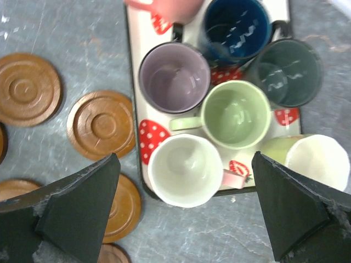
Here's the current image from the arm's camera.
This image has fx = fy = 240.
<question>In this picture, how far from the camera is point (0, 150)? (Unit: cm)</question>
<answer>36.0 cm.</answer>
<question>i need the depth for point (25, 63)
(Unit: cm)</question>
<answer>36.2 cm.</answer>
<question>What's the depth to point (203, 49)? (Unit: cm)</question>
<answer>33.1 cm.</answer>
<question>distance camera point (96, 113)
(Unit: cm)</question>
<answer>36.8 cm.</answer>
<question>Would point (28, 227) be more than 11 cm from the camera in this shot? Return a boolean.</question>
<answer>False</answer>
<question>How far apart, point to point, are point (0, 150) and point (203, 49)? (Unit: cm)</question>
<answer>33.1 cm.</answer>
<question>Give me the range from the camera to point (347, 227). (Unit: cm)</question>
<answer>5.9 cm.</answer>
